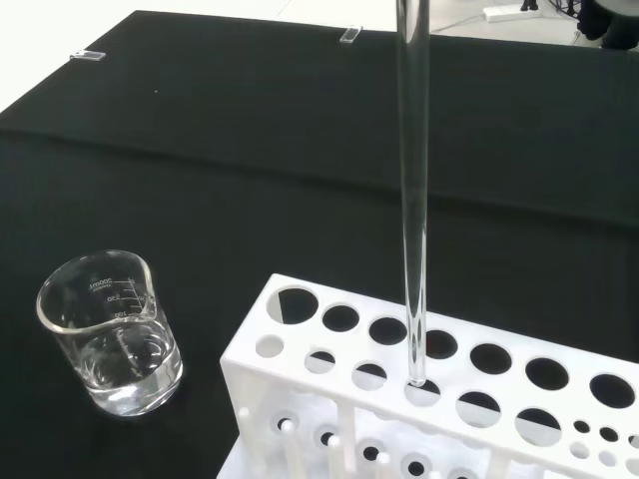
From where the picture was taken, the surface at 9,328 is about 482 millimeters away.
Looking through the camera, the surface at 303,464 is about 351 millimeters away.
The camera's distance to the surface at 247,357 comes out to 337 millimeters.
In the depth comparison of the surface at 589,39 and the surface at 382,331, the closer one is the surface at 382,331.
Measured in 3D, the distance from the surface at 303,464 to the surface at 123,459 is 124 millimeters.
